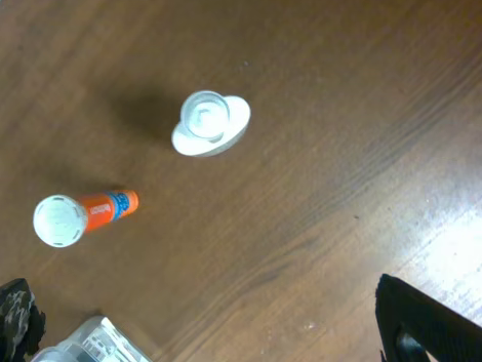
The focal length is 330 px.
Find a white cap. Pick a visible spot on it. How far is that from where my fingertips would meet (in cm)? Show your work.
Where the fingertips would meet: at (191, 298), depth: about 9.5 cm
White cap: at (58, 216), depth: about 21.8 cm
Forward = object depth - fingertip depth = 21.8 - 9.5 = 12.3 cm
Right of the fingertips: about -8.7 cm
Down from the fingertips: about -0.8 cm
Total distance = sqrt(forward^2 + right^2 + down^2) = sqrt(12.3^2 + (-8.7)^2 + (-0.8)^2) = 15.1 cm
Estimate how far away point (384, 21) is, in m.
0.313
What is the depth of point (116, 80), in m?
0.351
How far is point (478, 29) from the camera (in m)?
0.302
